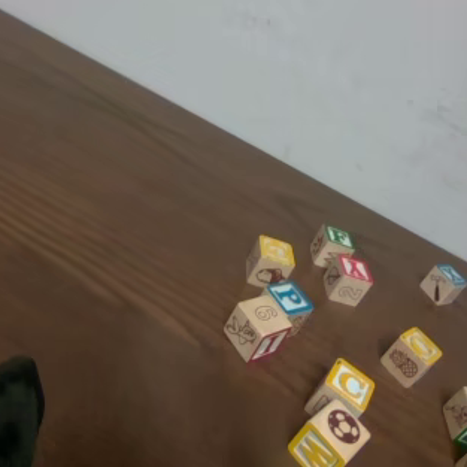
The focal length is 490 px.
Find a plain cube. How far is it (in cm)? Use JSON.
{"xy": [258, 324], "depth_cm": 31.9}
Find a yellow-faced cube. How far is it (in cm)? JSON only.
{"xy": [272, 263], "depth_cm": 38.8}
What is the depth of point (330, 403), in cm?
29.0
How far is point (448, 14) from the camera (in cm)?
52.4
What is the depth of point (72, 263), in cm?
33.1
